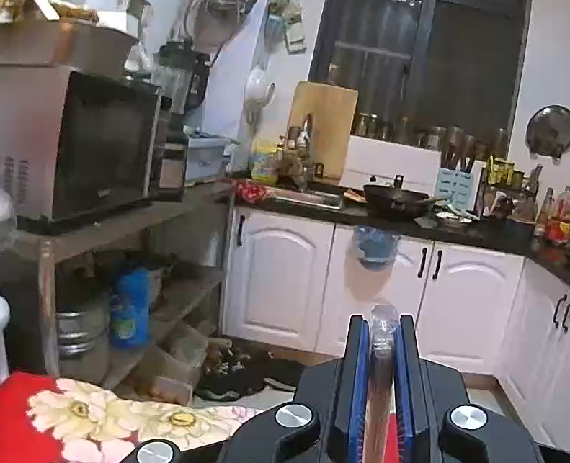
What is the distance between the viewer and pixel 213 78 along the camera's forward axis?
198.5 cm

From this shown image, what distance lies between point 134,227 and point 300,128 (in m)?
1.151

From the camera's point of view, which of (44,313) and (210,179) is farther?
(210,179)

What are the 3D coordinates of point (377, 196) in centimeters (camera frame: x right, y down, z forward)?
(38.2, -14.8, 182.0)

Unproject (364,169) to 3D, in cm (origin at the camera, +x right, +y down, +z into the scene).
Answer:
(41.2, -32.3, 227.1)

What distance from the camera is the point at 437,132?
222.5cm

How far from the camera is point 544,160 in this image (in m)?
2.082

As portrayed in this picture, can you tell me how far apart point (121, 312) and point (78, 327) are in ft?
0.785

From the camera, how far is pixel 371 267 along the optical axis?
5.842ft

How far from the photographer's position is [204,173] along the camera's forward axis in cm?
159.5

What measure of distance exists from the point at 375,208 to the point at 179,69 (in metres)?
1.014

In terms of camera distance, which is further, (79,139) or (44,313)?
(79,139)

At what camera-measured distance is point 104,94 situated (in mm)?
789

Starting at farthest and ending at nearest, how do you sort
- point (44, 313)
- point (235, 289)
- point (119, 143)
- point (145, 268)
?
point (235, 289) > point (145, 268) > point (119, 143) > point (44, 313)

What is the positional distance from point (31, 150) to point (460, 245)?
1574 mm

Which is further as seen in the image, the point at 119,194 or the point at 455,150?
the point at 455,150

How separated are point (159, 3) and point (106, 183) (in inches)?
39.77

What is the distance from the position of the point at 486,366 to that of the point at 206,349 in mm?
1232

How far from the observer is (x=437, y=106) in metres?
2.266

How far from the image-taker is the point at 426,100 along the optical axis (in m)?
2.277

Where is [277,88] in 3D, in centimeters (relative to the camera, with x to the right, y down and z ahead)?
(-5.5, -74.2, 225.3)

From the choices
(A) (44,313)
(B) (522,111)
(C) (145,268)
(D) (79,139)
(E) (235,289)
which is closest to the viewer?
(A) (44,313)

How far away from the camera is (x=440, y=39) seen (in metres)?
2.221
